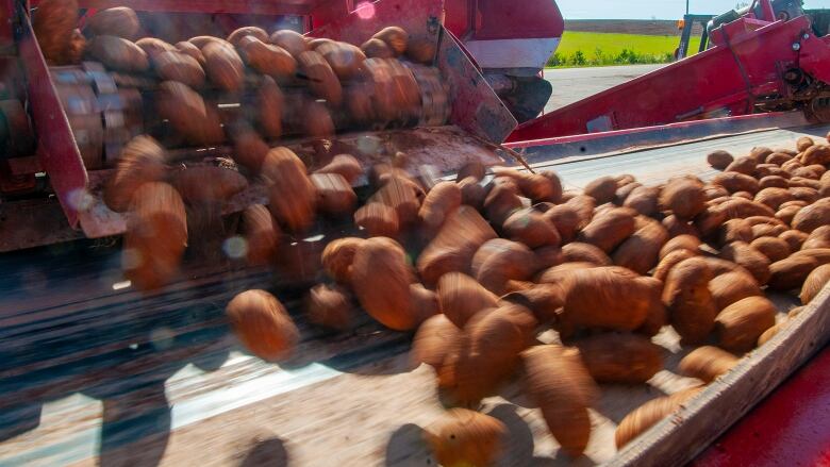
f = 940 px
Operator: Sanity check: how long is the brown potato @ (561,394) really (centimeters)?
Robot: 10.0 centimeters.
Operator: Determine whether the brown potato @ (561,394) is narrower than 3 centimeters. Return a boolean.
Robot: False
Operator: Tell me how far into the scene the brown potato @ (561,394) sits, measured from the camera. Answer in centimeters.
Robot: 82.8 centimeters.
